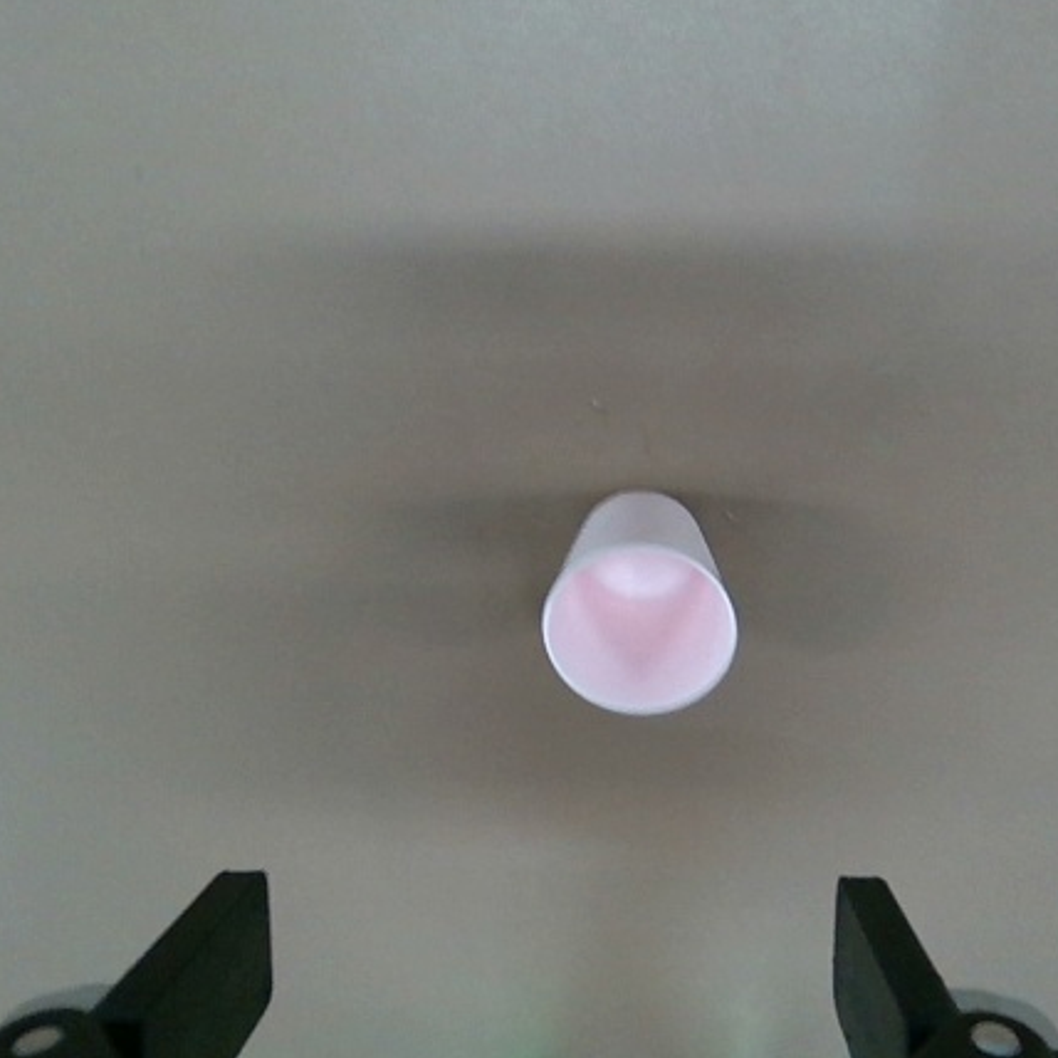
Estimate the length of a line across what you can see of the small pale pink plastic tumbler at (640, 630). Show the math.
True size ≈ 9.4 cm
Endpoints: (591, 513), (674, 711)
Size in pixels = √((674 − 591)² + (711 − 513)²) = 215 px
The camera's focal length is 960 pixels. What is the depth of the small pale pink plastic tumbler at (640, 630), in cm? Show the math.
Distance = focal length × true size ÷ size in pixels = 960 × 9.4 ÷ 215 = 42.0 cm
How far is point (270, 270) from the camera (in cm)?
40.1
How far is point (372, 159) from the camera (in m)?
0.382
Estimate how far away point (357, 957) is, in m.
0.577
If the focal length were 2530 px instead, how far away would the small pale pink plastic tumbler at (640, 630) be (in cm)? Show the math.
Distance = focal length × true size ÷ size in pixels = 2530 × 9.4 ÷ 215 = 110.6 cm
